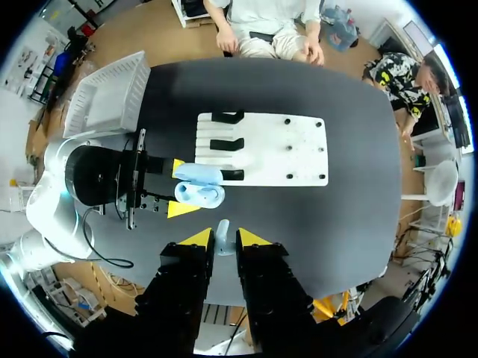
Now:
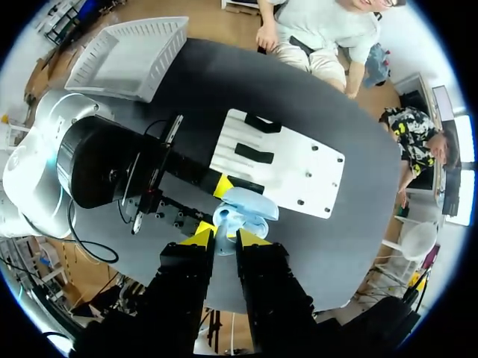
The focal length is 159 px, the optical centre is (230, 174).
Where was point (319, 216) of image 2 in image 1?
[315, 185]
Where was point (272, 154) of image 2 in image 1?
[242, 139]
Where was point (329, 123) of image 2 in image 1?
[296, 94]
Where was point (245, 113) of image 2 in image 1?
[210, 113]
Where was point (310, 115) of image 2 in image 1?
[274, 94]
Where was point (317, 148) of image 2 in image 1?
[289, 120]
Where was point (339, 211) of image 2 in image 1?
[336, 175]
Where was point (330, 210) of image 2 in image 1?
[326, 176]
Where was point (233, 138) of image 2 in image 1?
[207, 137]
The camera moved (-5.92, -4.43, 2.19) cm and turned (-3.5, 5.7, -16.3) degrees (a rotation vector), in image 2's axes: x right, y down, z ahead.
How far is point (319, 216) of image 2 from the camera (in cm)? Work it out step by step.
Match in image 1: (315, 185)
Lens distortion: too large to triangulate
Depth by eye ≈ 31.3 cm
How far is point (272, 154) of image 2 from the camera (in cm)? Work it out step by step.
Match in image 1: (242, 139)
Lens distortion: small
Corrected for the turn = (242, 139) rotated by (3.5, -5.7, 16.3) degrees = (237, 132)
Parallax in x = 237 - 272 = -35 px
Pixels from centre = 237 - 230 = 7 px
Depth = (focal length * move right - pixels from centre * move ahead) / parallax = (159 * (-5.92) - 7 * 2.19) / (-35) = (-941.28 - 15.33) / (-35) = -956.61 / (-35) = 27.3 cm
